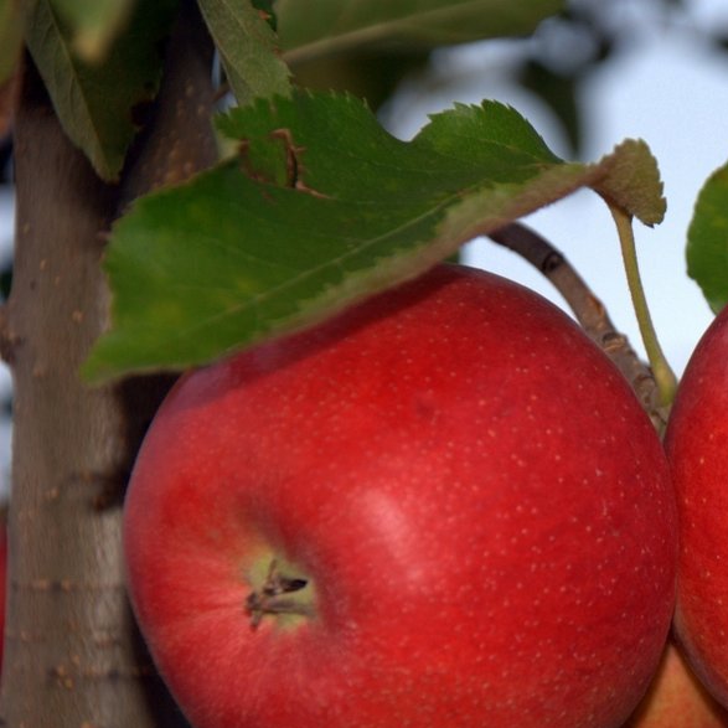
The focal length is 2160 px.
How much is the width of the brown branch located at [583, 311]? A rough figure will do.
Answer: Close to 5 mm.
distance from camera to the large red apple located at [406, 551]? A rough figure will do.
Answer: I'd say 278 mm.
